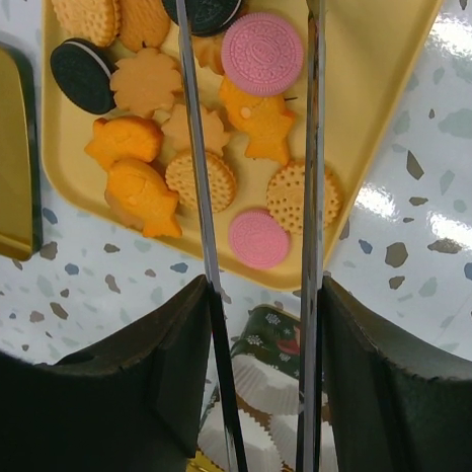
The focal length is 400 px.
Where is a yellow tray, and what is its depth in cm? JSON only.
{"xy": [378, 25], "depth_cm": 20.9}
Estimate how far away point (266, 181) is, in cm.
26.4
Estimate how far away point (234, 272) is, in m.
0.288
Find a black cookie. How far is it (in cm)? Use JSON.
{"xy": [81, 69], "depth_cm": 23.9}
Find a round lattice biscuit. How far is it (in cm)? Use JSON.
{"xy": [286, 201], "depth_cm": 25.4}
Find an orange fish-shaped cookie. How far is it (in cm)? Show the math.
Location: (137, 187)
Edges: (115, 163), (179, 236)
Apparent span = sqrt((179 - 115)**2 + (236 - 163)**2) = 97 px
Real span ~ 6.3 cm
Distance from the camera = focal length * real span / apparent span = 400 * 6.3 / 97 = 26.0 cm
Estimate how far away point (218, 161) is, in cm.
24.8
